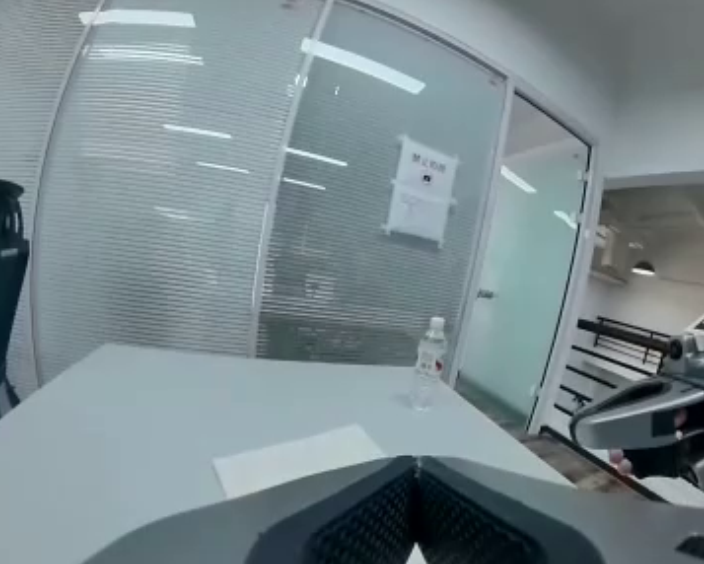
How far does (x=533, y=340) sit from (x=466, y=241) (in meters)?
1.08

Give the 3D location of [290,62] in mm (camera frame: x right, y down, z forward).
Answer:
(-310, -994, 1224)

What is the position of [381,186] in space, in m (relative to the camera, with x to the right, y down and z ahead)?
(0.130, -0.456, 1.389)

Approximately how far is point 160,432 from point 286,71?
4.662ft

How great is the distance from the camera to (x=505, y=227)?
2.27m

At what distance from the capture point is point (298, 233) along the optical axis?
1.33 metres

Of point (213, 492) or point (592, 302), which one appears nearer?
point (213, 492)

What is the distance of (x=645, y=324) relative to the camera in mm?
2816

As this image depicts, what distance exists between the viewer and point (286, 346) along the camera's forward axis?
1.37m

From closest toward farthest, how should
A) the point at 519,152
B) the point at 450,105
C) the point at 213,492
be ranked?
the point at 213,492 < the point at 450,105 < the point at 519,152

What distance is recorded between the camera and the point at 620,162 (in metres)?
1.64

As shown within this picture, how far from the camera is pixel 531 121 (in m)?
1.68

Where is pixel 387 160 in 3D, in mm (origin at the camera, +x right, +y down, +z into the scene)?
(155, -583, 1379)

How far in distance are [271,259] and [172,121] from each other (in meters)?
0.74

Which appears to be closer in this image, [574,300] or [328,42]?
[328,42]

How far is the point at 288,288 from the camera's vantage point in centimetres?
134.4

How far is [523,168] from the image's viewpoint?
2.13m

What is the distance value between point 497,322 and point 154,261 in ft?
7.69

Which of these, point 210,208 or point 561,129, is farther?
point 561,129

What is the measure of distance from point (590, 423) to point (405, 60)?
1.71 meters

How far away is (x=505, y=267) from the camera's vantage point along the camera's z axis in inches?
88.32

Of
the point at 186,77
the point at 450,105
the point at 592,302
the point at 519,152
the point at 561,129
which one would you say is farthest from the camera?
the point at 592,302

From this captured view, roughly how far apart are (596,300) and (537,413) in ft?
9.99
